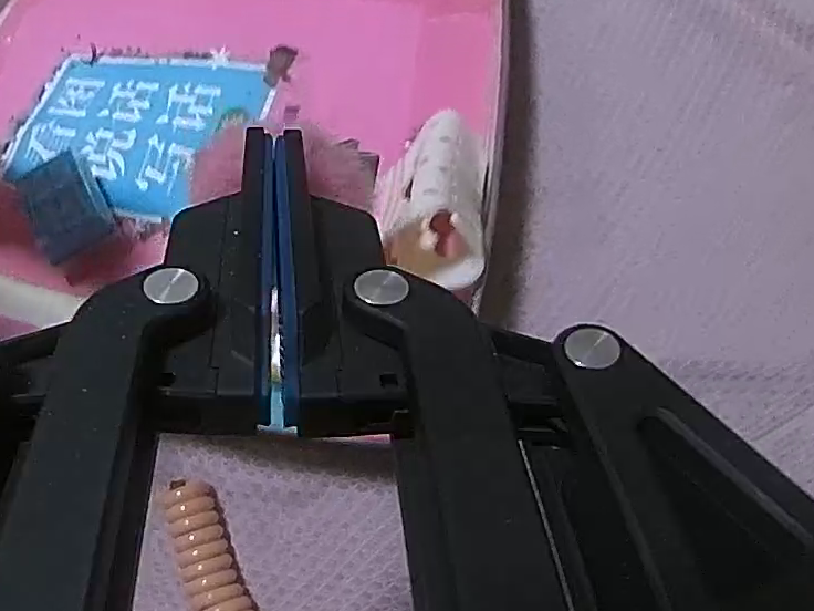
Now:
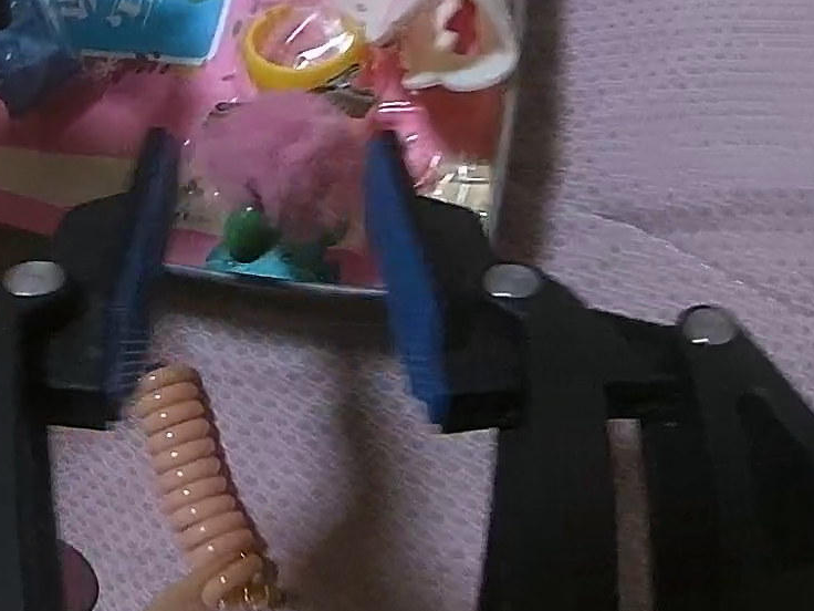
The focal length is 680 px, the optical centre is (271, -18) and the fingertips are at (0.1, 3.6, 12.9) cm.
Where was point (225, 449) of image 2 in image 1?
[235, 549]
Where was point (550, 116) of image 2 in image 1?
[511, 302]
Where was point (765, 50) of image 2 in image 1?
[702, 239]
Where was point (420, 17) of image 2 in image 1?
[409, 223]
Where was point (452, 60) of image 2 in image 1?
[433, 259]
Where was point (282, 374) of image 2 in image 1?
[284, 492]
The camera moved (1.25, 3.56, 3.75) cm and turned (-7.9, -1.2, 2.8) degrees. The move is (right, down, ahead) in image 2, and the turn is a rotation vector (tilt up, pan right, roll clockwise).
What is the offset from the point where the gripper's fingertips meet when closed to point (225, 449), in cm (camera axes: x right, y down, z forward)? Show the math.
In image 1: (235, 549)
Lens distortion: too large to triangulate
Depth ≈ 14.7 cm
Right of the camera ≈ -1.2 cm
Down from the camera ≈ 12.2 cm
From the fingertips = (right, down, depth) - fingertips = (-1.2, 12.2, 14.7) - (0.1, 3.6, 12.9) = (-1.3, 8.6, 1.8) cm
Between the fingers? no
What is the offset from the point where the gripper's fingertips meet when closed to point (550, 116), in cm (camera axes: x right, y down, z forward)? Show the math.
In image 1: (511, 302)
Lens distortion: too large to triangulate
Depth ≈ 17.6 cm
Right of the camera ≈ 7.8 cm
Down from the camera ≈ 3.7 cm
From the fingertips = (right, down, depth) - fingertips = (7.8, 3.7, 17.6) - (0.1, 3.6, 12.9) = (7.7, 0.1, 4.7) cm
Between the fingers? no
